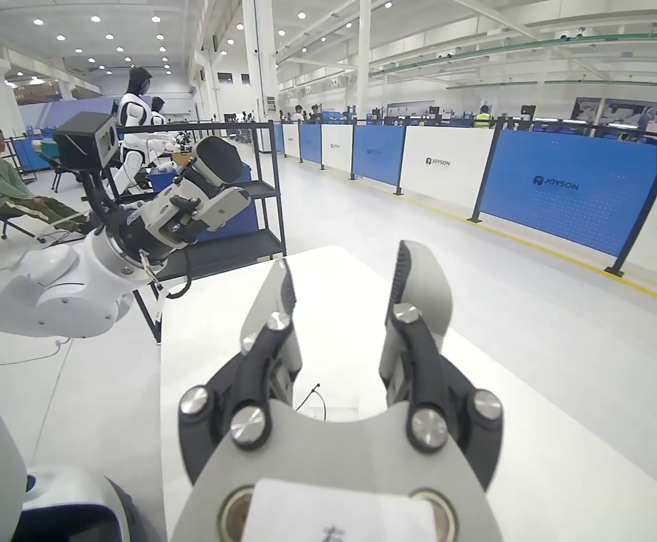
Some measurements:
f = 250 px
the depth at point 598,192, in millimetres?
2054 millimetres
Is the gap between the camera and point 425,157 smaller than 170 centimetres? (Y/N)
N
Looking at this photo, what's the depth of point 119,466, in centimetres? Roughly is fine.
85 centimetres
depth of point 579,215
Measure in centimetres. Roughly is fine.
222 centimetres
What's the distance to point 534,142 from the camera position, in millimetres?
2381 millimetres
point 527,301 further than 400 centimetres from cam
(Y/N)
N
